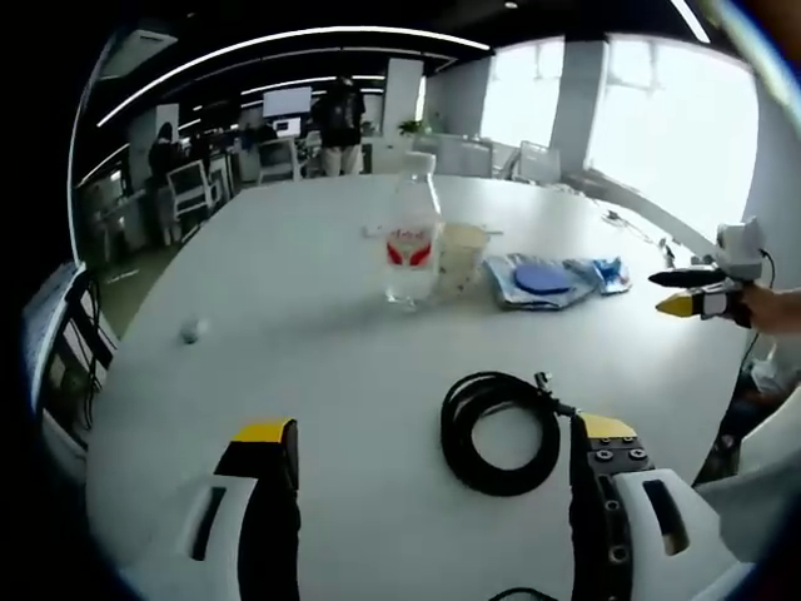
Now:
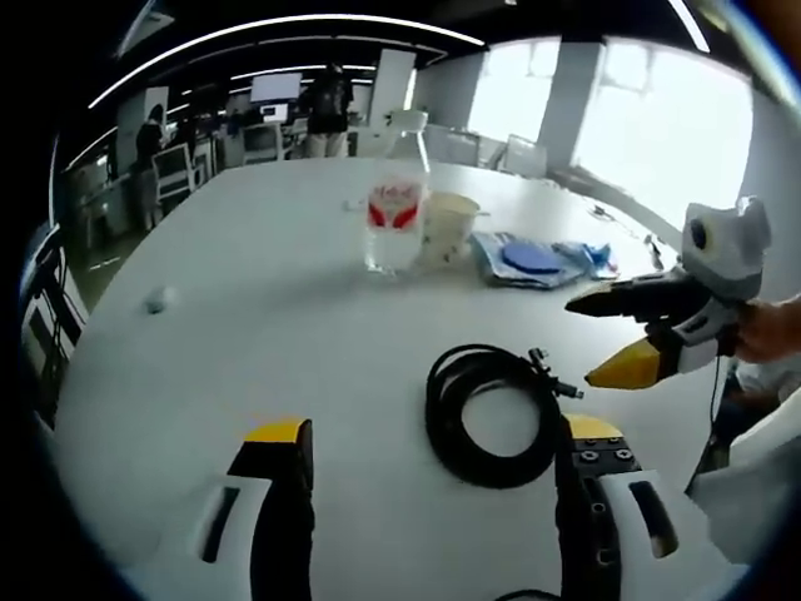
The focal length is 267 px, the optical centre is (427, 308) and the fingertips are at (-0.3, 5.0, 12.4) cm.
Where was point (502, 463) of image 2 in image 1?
[505, 475]
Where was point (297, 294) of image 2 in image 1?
[323, 326]
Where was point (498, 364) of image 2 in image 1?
[507, 389]
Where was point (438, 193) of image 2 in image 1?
[451, 224]
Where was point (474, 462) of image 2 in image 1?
[481, 474]
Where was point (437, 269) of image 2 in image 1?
[453, 297]
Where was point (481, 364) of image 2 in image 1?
[491, 389]
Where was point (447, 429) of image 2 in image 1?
[460, 446]
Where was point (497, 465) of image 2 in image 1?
[501, 476]
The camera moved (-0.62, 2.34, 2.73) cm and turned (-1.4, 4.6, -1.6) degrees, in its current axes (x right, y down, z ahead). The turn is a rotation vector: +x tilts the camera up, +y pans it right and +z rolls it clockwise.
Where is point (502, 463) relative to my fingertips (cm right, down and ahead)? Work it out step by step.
Match in image 1: (505, 475)
Lens distortion: too large to triangulate
Depth ≈ 14.5 cm
Right of the camera ≈ 4.8 cm
Down from the camera ≈ 9.9 cm
From the fingertips = (right, down, depth) − fingertips = (4.8, 9.9, 14.5) − (-0.3, 5.0, 12.4) = (5.1, 4.9, 2.1) cm
Between the fingers? no
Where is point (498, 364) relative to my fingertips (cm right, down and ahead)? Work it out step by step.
Match in image 1: (507, 389)
Lens distortion: too large to triangulate
Depth ≈ 20.6 cm
Right of the camera ≈ 5.8 cm
Down from the camera ≈ 4.5 cm
From the fingertips = (right, down, depth) − fingertips = (5.8, 4.5, 20.6) − (-0.3, 5.0, 12.4) = (6.1, -0.5, 8.2) cm
Between the fingers? no
